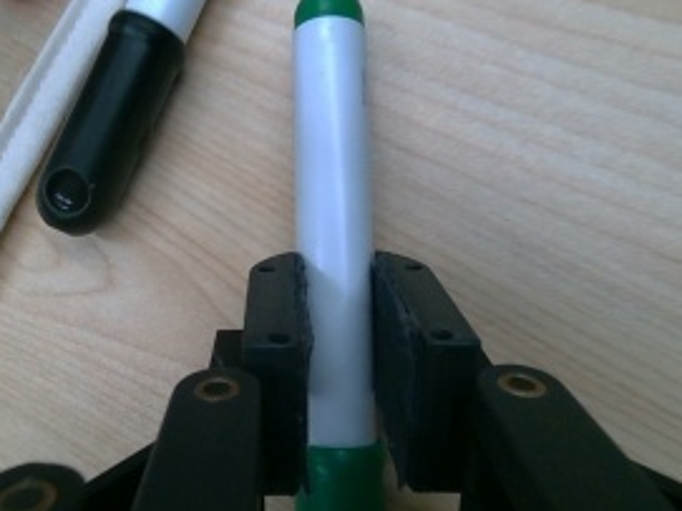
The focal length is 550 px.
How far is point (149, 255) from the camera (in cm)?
12.1
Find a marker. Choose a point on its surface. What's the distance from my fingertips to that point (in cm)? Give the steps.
Where the fingertips would meet: pixel (331, 291), depth: about 11.2 cm
Marker: pixel (117, 109), depth: about 11.2 cm
Ahead = object depth - fingertip depth = 11.2 - 11.2 = 0.0 cm
Right of the fingertips: about -4.4 cm
Down from the fingertips: about -3.7 cm
Straight-line distance = sqrt(ahead^2 + right^2 + down^2) = sqrt(0.0^2 + (-4.4)^2 + (-3.7)^2) = 5.7 cm
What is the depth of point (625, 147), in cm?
11.2
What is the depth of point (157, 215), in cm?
12.2
